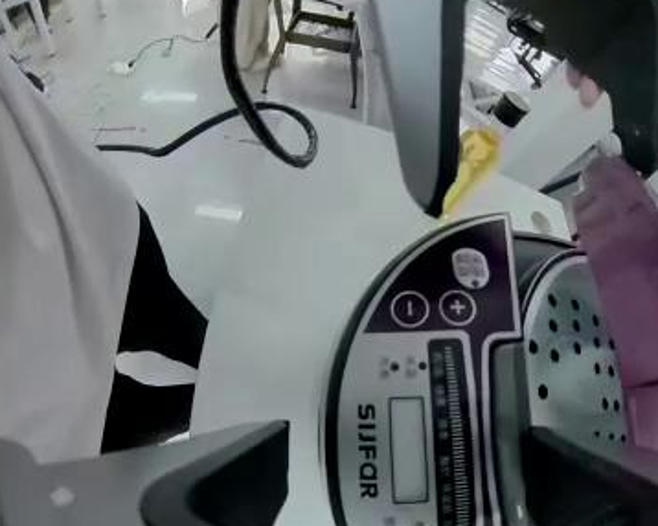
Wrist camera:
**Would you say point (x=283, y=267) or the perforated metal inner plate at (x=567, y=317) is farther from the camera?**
Point (x=283, y=267).

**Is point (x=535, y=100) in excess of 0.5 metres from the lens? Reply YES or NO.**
YES.

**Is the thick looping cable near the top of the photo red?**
No, it is black.

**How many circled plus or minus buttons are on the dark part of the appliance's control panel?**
There are two circled buttons.

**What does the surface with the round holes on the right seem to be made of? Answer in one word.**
Metal

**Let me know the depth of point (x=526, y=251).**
0.156 metres.

